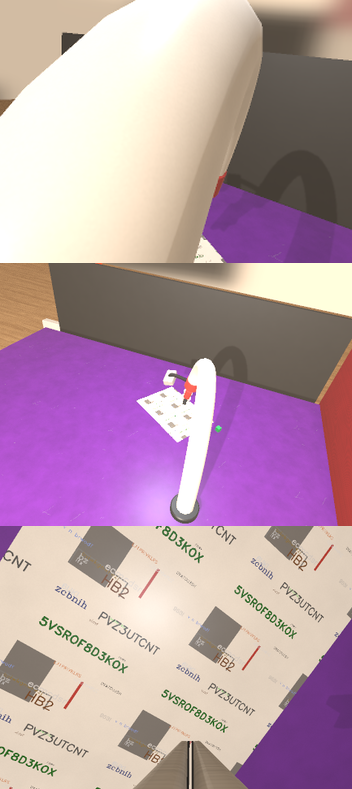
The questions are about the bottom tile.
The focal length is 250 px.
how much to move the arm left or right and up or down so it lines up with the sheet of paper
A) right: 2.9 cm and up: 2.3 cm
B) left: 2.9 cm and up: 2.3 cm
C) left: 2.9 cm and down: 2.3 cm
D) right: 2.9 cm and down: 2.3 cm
B) left: 2.9 cm and up: 2.3 cm
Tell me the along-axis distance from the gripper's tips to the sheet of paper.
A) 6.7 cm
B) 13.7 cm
A) 6.7 cm
